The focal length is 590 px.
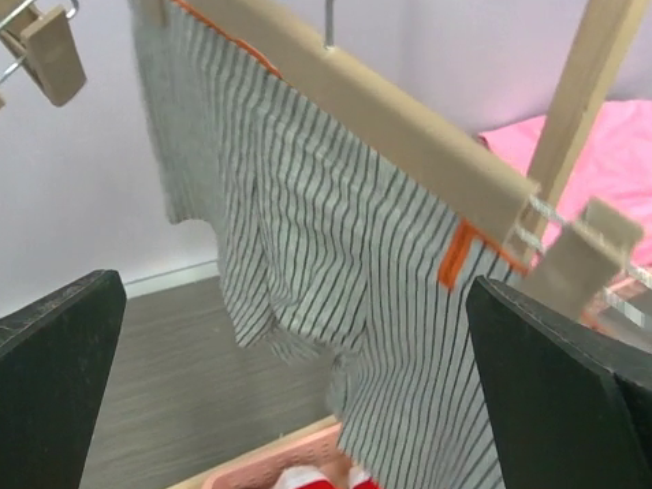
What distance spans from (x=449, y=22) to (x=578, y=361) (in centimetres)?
53.7

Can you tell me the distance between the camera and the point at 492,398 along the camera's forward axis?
13.4cm

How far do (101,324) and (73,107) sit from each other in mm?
446

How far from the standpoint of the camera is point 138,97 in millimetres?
531

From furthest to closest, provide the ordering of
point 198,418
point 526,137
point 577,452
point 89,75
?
point 526,137 > point 198,418 > point 89,75 > point 577,452

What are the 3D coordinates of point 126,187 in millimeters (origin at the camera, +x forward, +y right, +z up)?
(615, -212, 60)

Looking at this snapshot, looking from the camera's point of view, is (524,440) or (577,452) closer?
(577,452)

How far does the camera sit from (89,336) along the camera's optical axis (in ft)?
0.409

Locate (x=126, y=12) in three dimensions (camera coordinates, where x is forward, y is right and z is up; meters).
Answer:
(0.462, -0.162, 0.188)

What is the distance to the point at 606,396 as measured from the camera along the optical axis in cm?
8.5

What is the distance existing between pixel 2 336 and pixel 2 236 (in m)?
0.601

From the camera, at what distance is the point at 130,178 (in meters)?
0.605

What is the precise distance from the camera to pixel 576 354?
9.4cm

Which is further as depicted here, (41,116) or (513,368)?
(41,116)

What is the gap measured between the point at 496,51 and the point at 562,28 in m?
0.074

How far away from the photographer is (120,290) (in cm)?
14.8

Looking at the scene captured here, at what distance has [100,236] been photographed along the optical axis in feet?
2.178

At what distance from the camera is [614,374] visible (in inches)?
3.37

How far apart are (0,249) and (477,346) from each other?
2.062 ft

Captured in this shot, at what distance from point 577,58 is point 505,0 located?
30.1 cm

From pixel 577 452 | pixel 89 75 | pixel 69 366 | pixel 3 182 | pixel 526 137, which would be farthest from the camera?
pixel 526 137

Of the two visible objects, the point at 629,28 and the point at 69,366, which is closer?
the point at 69,366

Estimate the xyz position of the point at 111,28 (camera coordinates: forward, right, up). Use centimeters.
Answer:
(46.8, -17.6, 17.8)
